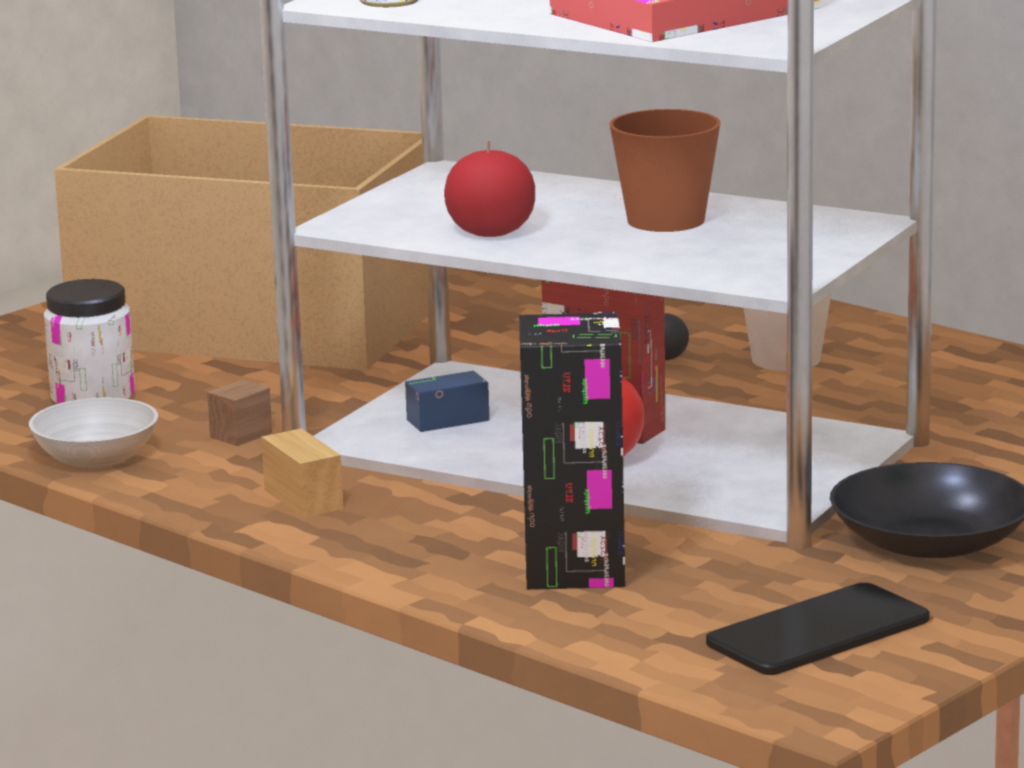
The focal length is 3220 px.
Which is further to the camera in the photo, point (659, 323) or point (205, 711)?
point (205, 711)

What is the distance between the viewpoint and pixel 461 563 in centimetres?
248.9

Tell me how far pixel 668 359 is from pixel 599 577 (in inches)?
20.52

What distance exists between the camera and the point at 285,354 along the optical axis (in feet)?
8.79

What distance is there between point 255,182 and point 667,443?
474 mm

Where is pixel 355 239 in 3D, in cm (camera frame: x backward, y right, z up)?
(-263.0, -12.8, 11.8)

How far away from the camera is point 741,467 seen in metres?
2.64

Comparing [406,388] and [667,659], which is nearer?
[667,659]

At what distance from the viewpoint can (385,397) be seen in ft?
9.27

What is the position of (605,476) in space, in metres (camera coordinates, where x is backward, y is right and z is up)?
(-2.406, 0.070, -0.069)

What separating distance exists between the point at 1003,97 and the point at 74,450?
2.62 metres

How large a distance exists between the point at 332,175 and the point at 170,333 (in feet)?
0.78

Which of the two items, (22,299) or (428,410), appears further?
(22,299)

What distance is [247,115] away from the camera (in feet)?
20.42

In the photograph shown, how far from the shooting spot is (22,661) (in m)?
4.51

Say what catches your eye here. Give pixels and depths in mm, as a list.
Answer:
- phone (817, 628): 2334 mm
- box (447, 401): 2740 mm

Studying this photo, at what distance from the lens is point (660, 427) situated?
8.924ft

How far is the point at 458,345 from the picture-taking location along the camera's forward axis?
9.791 ft
